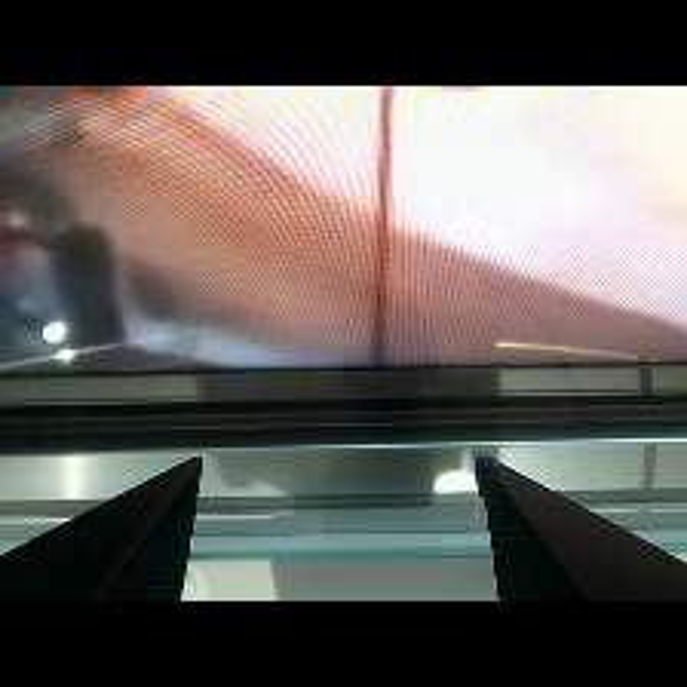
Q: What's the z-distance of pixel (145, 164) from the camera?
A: The camera is 9.2 inches from pixel (145, 164).
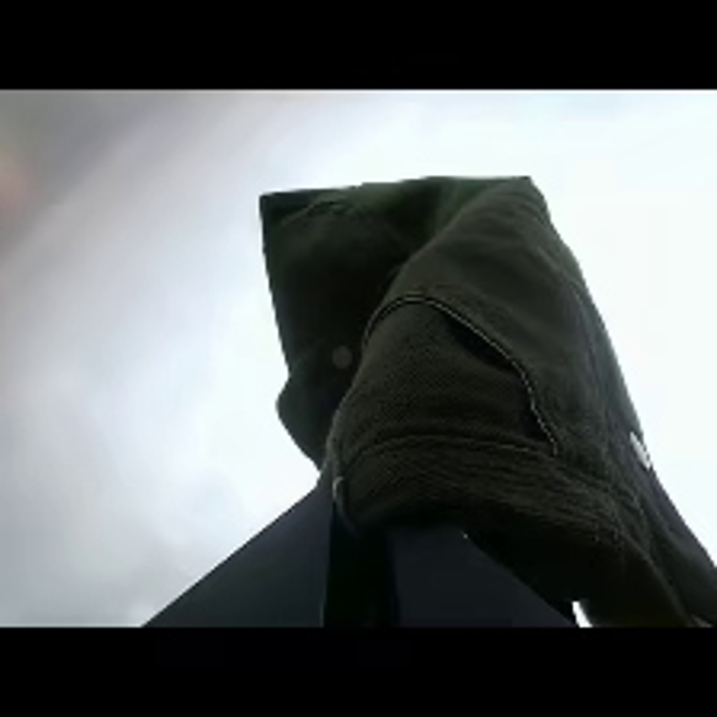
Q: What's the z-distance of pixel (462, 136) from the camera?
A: The camera is 17.2 inches from pixel (462, 136).
